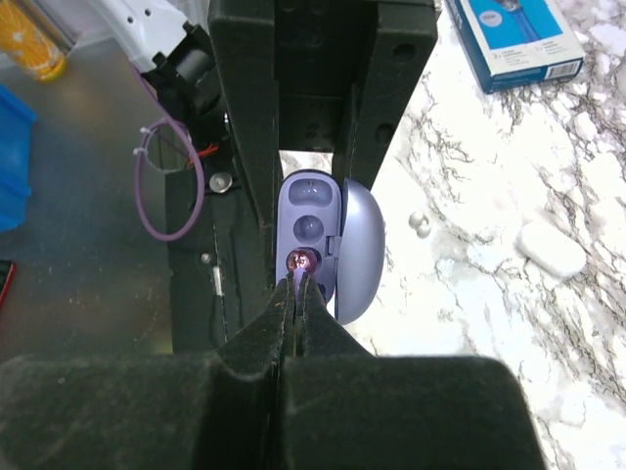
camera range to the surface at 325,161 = 19.2 inches
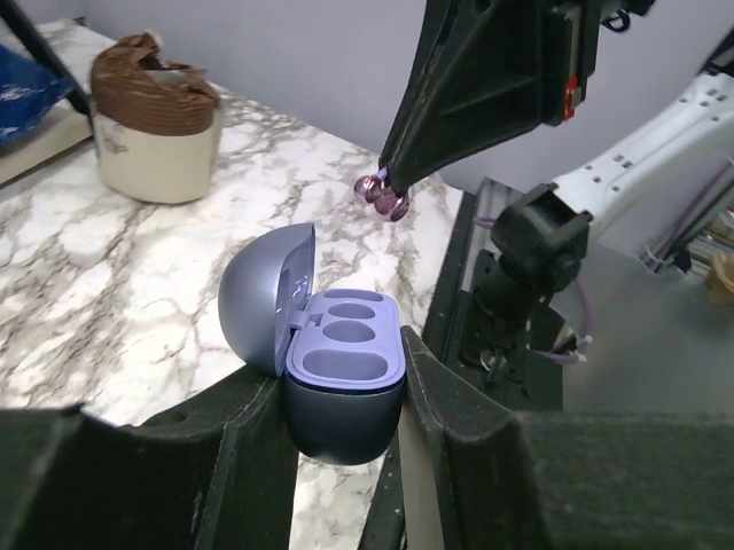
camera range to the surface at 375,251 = 21.2 inches
